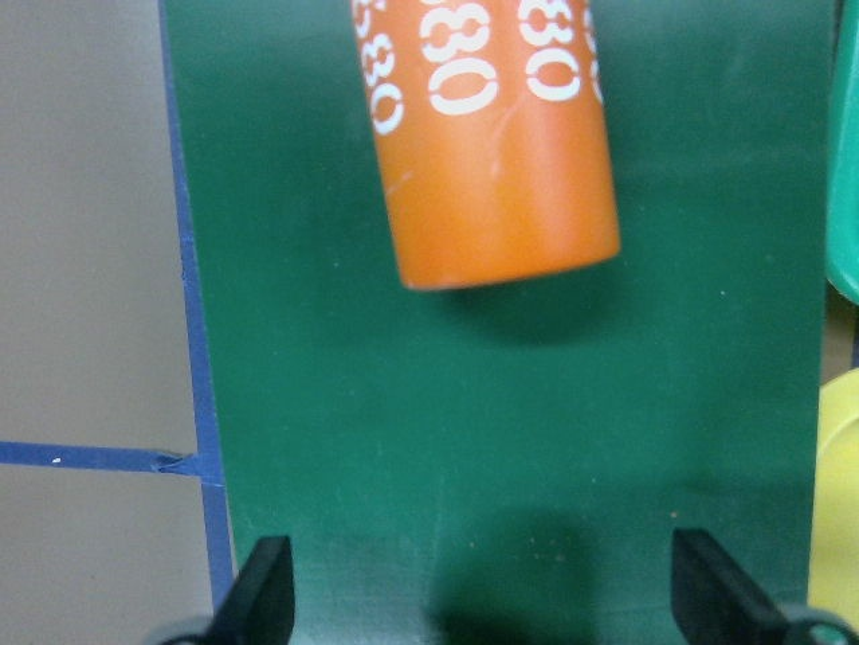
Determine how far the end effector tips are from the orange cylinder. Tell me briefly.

Approximately 11.2 cm.

